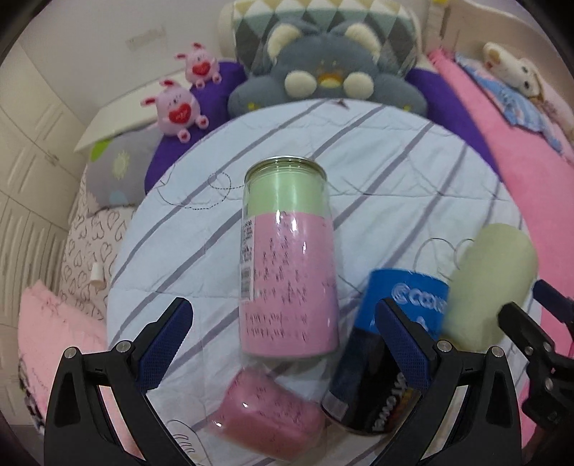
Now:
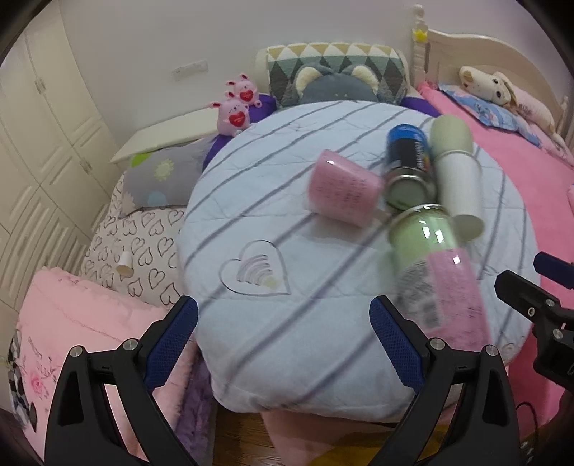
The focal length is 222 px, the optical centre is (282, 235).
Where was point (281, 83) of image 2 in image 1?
[250, 45]
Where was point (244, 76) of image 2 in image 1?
[197, 45]
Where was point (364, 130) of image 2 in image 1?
[347, 201]
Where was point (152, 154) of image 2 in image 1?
[109, 143]
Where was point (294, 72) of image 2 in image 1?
[267, 31]
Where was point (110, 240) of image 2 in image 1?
[82, 244]
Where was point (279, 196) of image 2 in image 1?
[192, 367]
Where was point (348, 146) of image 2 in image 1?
hidden
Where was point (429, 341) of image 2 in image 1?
on the gripper
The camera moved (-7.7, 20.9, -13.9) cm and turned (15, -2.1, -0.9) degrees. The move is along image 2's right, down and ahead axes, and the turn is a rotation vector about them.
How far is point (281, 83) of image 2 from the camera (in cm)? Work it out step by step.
In image 1: (250, 45)
Lens distortion: too large to triangulate
Depth: about 87.3 cm
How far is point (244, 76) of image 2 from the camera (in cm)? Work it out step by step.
In image 1: (197, 45)
Lens distortion: too large to triangulate
Depth: about 74.0 cm
